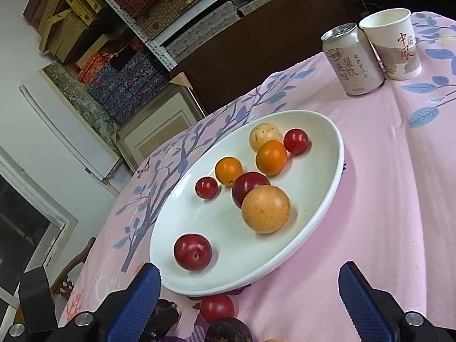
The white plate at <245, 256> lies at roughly 25cm from the camera.
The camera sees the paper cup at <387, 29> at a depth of 23cm.
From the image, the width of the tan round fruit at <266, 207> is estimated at 4cm.
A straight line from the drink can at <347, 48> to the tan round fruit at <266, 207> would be 22cm long.
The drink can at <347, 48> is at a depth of 27cm.
